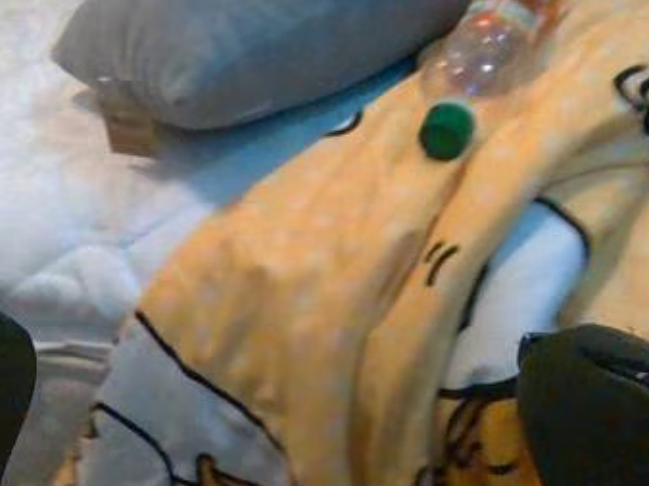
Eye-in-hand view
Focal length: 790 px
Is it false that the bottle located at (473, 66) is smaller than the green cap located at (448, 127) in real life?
yes
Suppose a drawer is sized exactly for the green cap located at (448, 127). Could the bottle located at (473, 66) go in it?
no
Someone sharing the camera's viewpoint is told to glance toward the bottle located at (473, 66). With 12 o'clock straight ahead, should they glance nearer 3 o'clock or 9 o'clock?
3 o'clock
